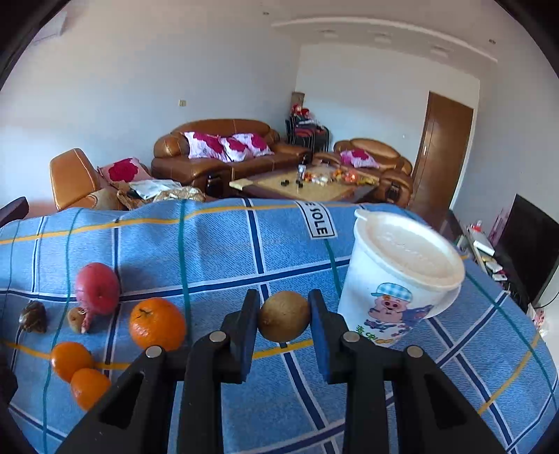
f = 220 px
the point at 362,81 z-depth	2.92 m.
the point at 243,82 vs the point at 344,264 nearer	The point at 344,264.
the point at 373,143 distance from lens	3.07 m.
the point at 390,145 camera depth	3.16 m.
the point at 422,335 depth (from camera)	0.17 m.
